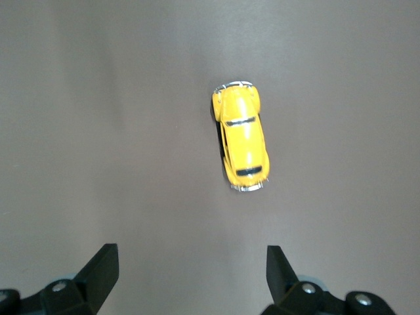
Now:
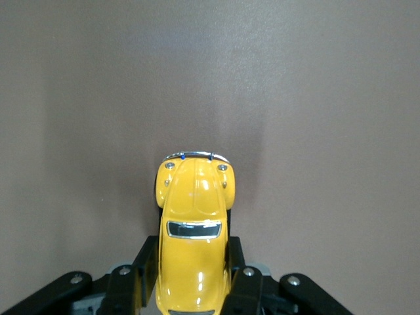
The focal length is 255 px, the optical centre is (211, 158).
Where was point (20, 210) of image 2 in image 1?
[135, 133]
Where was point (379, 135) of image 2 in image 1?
[345, 50]
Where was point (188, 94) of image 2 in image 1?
[219, 48]
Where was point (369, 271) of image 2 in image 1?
[352, 141]
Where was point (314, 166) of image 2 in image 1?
[304, 78]
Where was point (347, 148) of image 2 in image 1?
[324, 63]
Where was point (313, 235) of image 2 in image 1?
[311, 123]
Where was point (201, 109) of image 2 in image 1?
[228, 55]
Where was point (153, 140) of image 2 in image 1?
[203, 79]
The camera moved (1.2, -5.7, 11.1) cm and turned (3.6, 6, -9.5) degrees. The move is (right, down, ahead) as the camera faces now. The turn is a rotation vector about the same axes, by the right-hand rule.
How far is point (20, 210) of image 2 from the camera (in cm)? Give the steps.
Match in image 1: (135, 133)
Lens distortion: small
Corrected for the turn = (135, 133) rotated by (-3.6, -6, 9.5) degrees = (110, 134)
Disparity in x = 110 - 20 = 90 px
Pixels from centre = 110 - 211 = -101 px
Depth = (focal length * move right - pixels from centre * move ahead) / disparity = (255 * 1.2 - (-101) * 11.1) / 90 = (306 - (-1121.1)) / 90 = 1427.1 / 90 = 15.9 cm
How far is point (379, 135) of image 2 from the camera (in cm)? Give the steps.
Match in image 1: (345, 50)
Lens distortion: small
Corrected for the turn = (345, 50) rotated by (-3.6, -6, 9.5) degrees = (324, 93)
Disparity in x = 324 - 379 = -55 px
Pixels from centre = 324 - 211 = 113 px
Depth = (focal length * move right - pixels from centre * move ahead) / disparity = (255 * 1.2 - 113 * 11.1) / (-55) = (306 - 1254.3) / (-55) = -948.3 / (-55) = 17.2 cm
